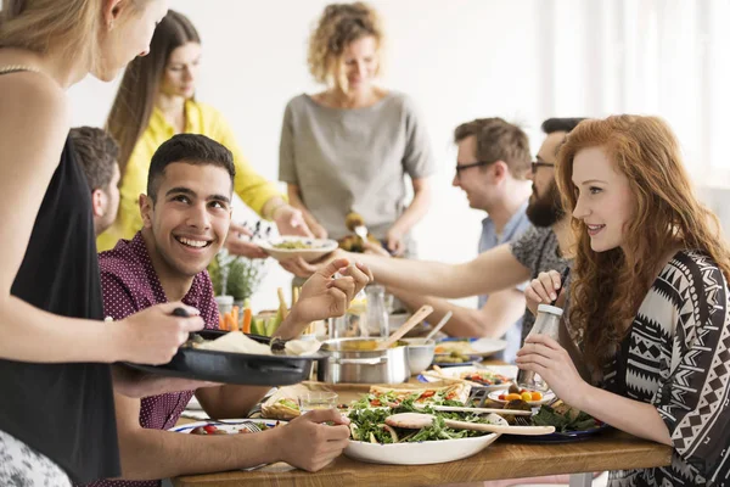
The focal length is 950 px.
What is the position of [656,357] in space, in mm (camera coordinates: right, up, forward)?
(603, -236, 1964)

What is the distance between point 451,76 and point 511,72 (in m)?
0.47

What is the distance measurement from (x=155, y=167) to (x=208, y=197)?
149 millimetres

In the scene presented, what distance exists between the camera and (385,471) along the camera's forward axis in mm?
1688

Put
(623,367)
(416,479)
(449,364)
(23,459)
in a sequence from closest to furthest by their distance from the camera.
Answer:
1. (23,459)
2. (416,479)
3. (623,367)
4. (449,364)

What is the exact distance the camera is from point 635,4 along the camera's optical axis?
18.4ft

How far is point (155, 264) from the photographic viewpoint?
2.10 metres

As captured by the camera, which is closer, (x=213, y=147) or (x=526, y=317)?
(x=213, y=147)

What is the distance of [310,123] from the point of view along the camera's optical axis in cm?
490

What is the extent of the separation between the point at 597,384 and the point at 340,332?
1.03 metres

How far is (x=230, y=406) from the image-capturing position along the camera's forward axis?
2.23 m

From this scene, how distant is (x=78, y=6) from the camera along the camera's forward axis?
1334mm

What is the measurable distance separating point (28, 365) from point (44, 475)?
0.16 m

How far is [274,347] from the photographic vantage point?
156 centimetres

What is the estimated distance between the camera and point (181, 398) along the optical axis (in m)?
2.07

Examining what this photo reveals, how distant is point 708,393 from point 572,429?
273mm

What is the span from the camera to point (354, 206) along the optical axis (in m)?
4.91

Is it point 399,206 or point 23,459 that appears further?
point 399,206

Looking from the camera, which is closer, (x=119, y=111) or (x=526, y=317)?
(x=526, y=317)

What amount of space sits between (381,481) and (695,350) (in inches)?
26.0

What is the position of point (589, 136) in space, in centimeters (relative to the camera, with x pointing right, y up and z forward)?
(50, 24, 211)

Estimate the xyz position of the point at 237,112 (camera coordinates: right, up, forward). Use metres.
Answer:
(-0.88, 0.91, 6.58)

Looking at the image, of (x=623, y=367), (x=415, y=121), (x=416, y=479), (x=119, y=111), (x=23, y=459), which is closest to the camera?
(x=23, y=459)
